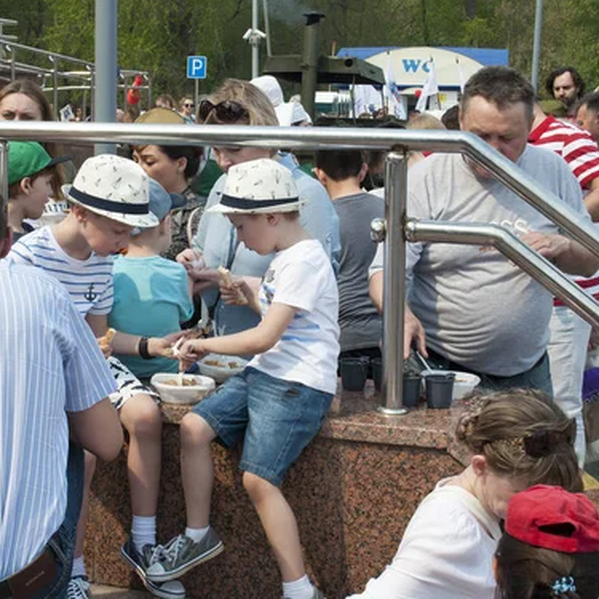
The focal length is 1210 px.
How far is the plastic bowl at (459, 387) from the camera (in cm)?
404.1
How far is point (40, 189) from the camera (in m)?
4.871
